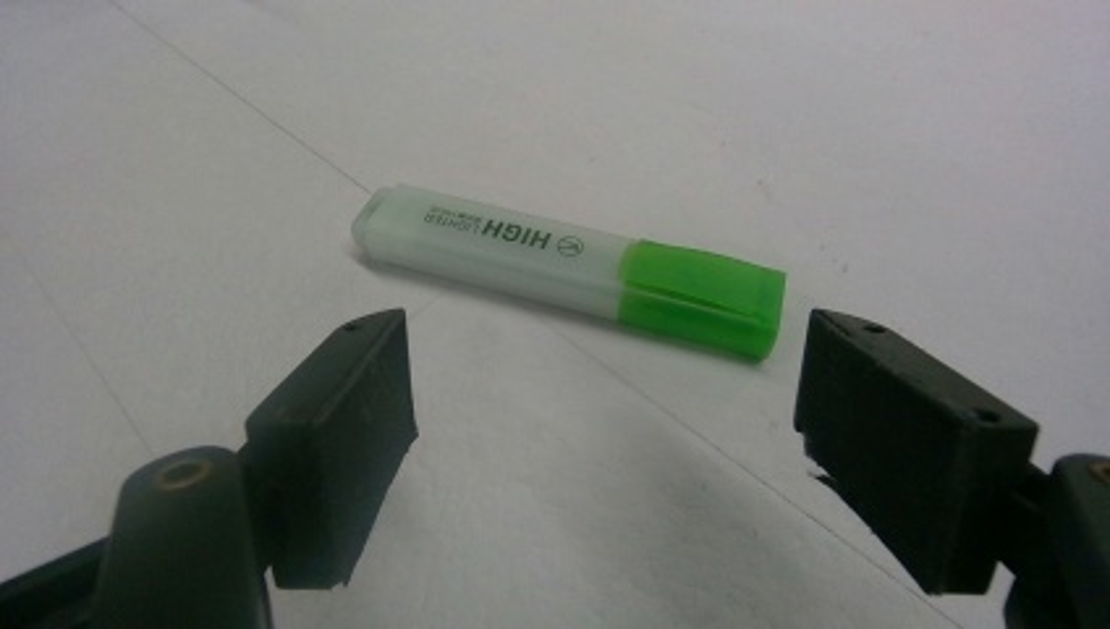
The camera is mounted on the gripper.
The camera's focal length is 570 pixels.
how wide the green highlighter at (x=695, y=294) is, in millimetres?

For the green highlighter at (x=695, y=294), the width is 21 millimetres.

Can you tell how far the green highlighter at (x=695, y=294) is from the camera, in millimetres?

The green highlighter at (x=695, y=294) lies at roughly 141 millimetres from the camera.

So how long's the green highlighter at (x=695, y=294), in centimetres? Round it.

Taking its longest dimension, the green highlighter at (x=695, y=294) measures about 12 centimetres.

